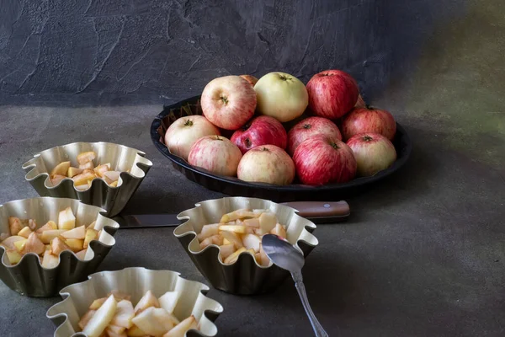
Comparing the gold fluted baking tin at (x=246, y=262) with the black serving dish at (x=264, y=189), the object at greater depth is the black serving dish.
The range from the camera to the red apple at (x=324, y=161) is 957 mm.
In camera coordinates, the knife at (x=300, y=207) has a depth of 919 mm.
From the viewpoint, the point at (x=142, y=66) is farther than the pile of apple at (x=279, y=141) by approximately 273 mm.
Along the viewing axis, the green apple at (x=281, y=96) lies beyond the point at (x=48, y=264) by 247 mm.
